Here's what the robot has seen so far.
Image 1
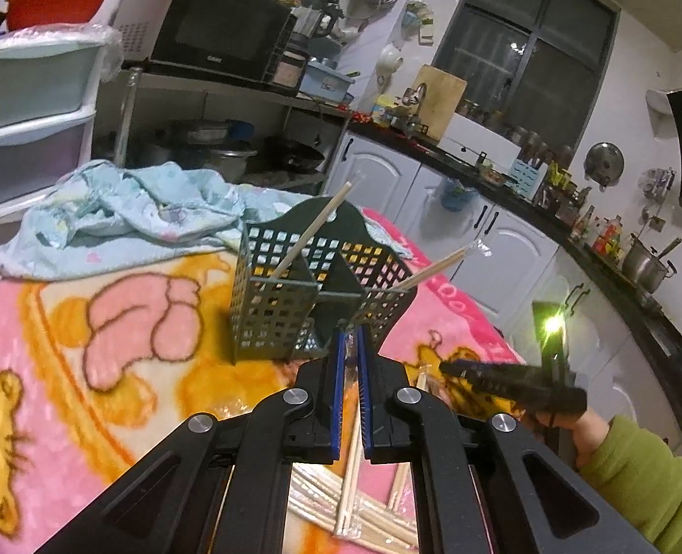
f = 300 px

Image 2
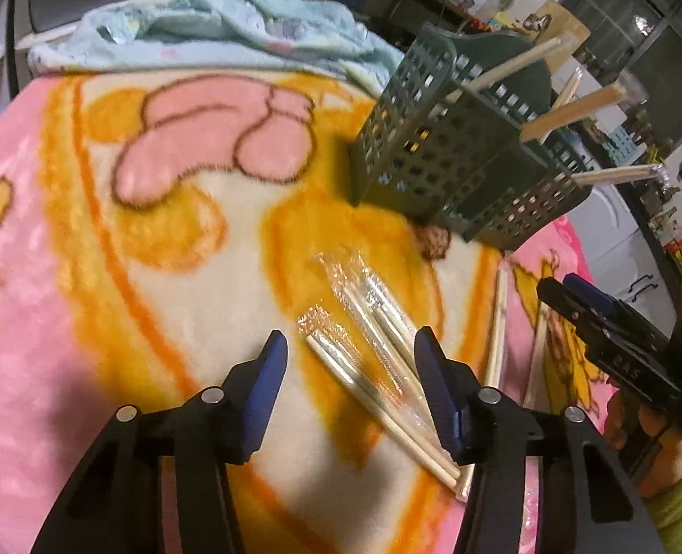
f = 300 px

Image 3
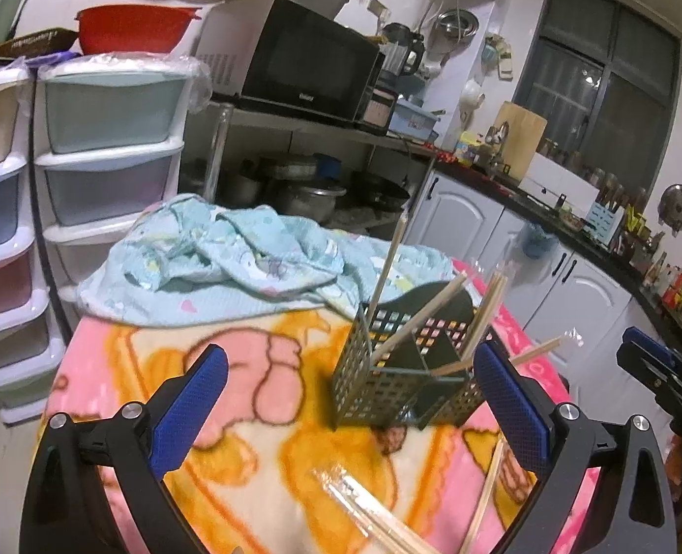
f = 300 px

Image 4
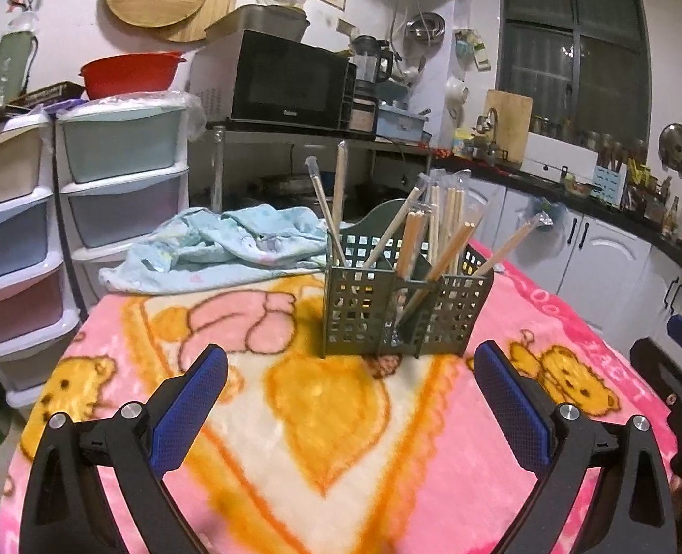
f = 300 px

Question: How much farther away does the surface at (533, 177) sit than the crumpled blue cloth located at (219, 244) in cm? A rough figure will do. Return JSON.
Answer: {"result_cm": 108}

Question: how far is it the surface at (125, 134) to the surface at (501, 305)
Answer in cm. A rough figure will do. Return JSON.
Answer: {"result_cm": 83}

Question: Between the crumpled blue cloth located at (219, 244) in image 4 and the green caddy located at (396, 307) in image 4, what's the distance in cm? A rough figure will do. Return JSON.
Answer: {"result_cm": 31}

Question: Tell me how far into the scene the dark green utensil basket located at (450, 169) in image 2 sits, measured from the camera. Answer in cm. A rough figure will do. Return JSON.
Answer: {"result_cm": 18}

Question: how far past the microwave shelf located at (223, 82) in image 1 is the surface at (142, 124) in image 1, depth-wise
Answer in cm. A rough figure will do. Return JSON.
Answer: {"result_cm": 15}

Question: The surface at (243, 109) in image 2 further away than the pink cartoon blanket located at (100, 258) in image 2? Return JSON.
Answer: {"result": true}

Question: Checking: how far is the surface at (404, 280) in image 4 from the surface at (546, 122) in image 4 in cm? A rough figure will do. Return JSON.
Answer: {"result_cm": 198}

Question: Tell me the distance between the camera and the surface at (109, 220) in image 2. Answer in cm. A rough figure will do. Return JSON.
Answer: {"result_cm": 12}

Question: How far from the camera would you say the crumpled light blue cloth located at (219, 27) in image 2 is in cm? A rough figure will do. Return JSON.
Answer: {"result_cm": 22}

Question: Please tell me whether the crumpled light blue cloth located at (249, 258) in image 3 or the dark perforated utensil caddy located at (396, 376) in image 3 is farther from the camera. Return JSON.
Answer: {"result": "crumpled light blue cloth"}

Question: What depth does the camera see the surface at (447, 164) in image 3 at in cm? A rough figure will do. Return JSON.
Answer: {"result_cm": 139}

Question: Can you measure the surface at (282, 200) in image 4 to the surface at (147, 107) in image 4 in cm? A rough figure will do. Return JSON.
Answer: {"result_cm": 59}

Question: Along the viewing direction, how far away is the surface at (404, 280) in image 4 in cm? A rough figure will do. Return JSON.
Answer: {"result_cm": 29}

